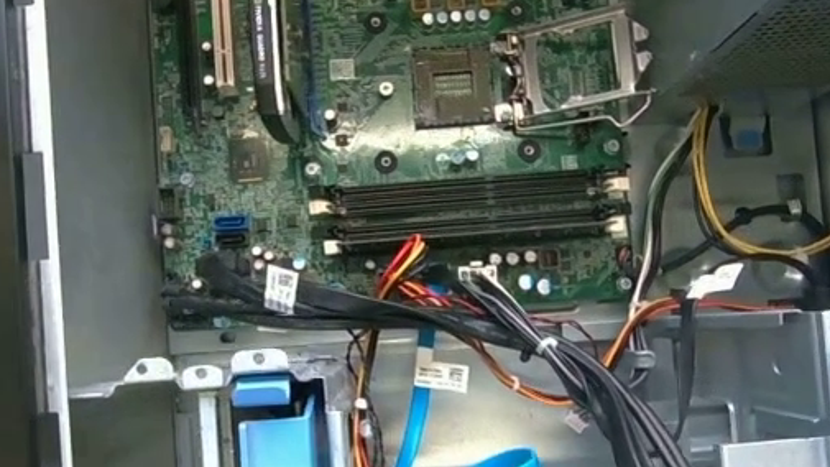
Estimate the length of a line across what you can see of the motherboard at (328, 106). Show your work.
Physical size: about 24.4 cm
Edges: (155, 106), (630, 106)
Size in pixels = 630 - 155 = 475 px
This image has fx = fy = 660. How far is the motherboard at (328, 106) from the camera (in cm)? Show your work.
Distance = focal length * physical size / size in pixels = 660 * 24.4 / 475 = 33.9 cm
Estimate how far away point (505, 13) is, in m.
0.343
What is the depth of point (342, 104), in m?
0.343
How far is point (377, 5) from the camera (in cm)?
34.5
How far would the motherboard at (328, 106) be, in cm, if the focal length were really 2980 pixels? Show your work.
Distance = focal length * physical size / size in pixels = 2980 * 24.4 / 475 = 153.1 cm
